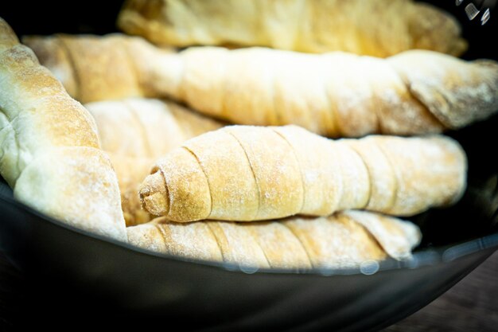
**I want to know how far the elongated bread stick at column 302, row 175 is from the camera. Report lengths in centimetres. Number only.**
29.5

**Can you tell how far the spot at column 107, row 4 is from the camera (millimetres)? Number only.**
356

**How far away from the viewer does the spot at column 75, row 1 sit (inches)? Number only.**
13.5

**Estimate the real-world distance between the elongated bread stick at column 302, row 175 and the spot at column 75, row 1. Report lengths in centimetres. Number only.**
14.0

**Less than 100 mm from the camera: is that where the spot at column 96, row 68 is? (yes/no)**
No

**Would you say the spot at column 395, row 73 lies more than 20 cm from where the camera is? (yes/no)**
Yes

